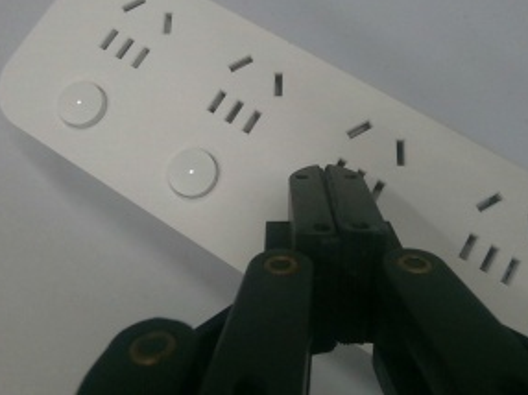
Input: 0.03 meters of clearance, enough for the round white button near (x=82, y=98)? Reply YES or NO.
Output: YES.
